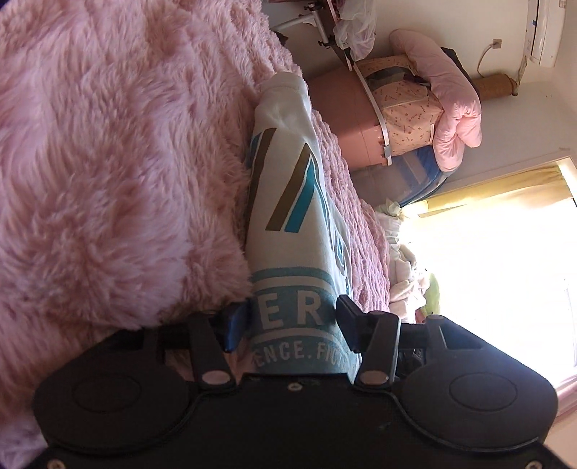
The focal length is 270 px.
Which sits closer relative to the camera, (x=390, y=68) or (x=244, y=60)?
(x=244, y=60)

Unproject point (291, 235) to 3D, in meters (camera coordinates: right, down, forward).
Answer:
(-0.003, 0.000, 0.141)

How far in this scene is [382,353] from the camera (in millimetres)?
71

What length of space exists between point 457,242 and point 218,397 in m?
1.89

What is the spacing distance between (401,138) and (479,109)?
46.4 cm

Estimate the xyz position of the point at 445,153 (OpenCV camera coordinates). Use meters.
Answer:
(0.825, -0.455, 1.270)

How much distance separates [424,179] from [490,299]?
99.2cm

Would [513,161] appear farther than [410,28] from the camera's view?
Yes

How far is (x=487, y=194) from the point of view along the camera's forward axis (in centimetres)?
142.1

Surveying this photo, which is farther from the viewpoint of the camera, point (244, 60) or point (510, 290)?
point (510, 290)

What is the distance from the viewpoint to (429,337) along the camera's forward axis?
0.08 metres

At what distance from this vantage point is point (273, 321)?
12.3 centimetres

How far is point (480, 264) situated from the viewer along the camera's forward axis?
1527mm

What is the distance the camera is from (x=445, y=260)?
1612 millimetres

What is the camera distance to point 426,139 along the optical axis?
1276mm

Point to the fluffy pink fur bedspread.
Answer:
(108, 162)

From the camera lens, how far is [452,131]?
1.13 m

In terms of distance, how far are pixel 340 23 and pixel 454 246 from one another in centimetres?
150.2
